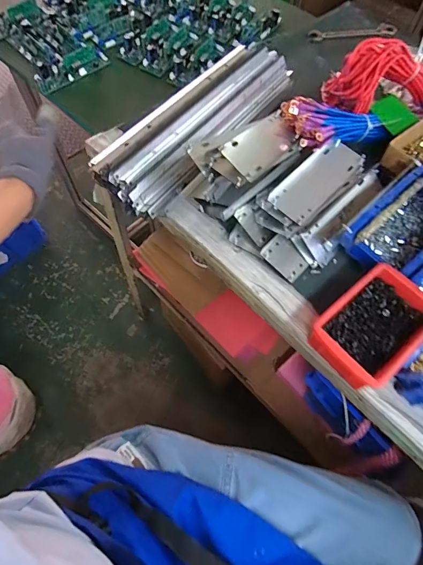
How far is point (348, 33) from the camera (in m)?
0.782
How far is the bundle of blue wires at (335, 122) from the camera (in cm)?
57.0
